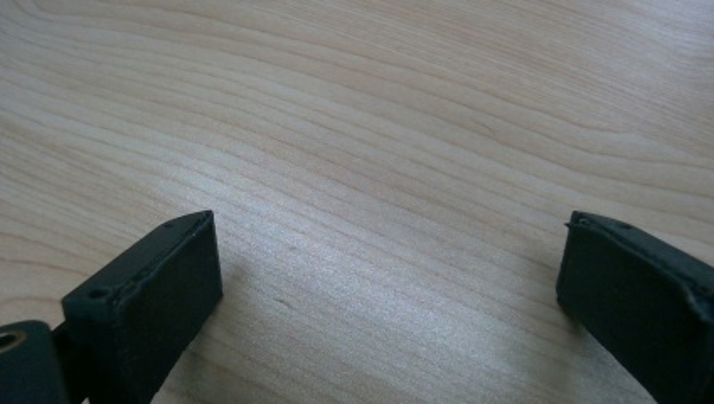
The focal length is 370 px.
In this image, the depth of the spot at (462, 122) is roughly 122 mm.
Measured from the camera, the spot at (403, 265) is 100 mm away.
The spot at (602, 111) and the spot at (335, 312) differ in depth, and the closer of them is the spot at (335, 312).
The distance between the lens and the spot at (288, 238) is 104 mm.
The spot at (532, 162) has a depth from the camera of 115 mm.
In this image, the depth of the spot at (63, 113) is roughly 125 mm.
In the real scene, the spot at (63, 113) and the spot at (532, 162) are separated by 158 mm, point to point.
